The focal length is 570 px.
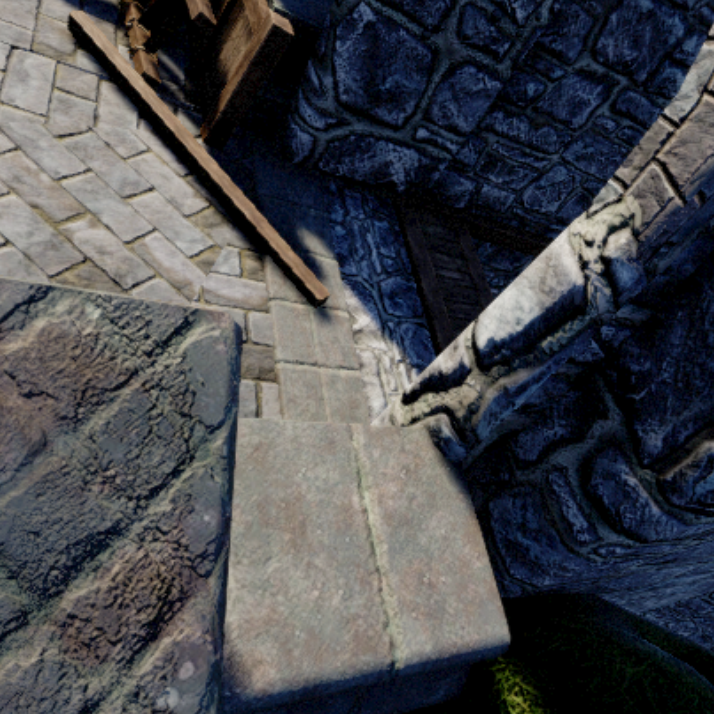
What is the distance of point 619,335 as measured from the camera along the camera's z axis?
2055 mm

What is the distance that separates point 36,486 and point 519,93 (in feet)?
16.8

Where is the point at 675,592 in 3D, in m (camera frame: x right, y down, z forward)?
(2.97, 2.19, 4.98)

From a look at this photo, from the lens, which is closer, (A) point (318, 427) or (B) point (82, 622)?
(B) point (82, 622)

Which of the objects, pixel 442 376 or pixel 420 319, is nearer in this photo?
pixel 442 376

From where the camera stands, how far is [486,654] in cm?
217

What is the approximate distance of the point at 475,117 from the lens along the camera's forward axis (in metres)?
4.94

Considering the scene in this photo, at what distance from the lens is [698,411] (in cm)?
179

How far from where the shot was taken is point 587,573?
2.53 m

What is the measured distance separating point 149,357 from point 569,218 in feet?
20.5

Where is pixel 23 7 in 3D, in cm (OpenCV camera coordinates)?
(-252, -267, 464)

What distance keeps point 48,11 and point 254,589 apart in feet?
16.2

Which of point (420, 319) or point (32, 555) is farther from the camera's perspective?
point (420, 319)

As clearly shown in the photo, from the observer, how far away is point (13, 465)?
3.26ft

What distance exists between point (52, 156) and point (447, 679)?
390 cm

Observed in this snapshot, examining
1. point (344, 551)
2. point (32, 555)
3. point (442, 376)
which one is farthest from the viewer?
point (442, 376)

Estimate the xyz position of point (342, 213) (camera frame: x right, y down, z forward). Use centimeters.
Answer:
(-10, -129, 514)

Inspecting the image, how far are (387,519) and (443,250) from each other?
3.72 metres

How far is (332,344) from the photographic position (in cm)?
408

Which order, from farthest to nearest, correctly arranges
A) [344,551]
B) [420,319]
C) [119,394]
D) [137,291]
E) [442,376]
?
[420,319] → [137,291] → [442,376] → [344,551] → [119,394]

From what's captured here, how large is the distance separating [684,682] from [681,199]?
8.04 feet

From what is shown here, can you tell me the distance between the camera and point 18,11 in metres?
4.59

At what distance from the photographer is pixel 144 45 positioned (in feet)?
15.8
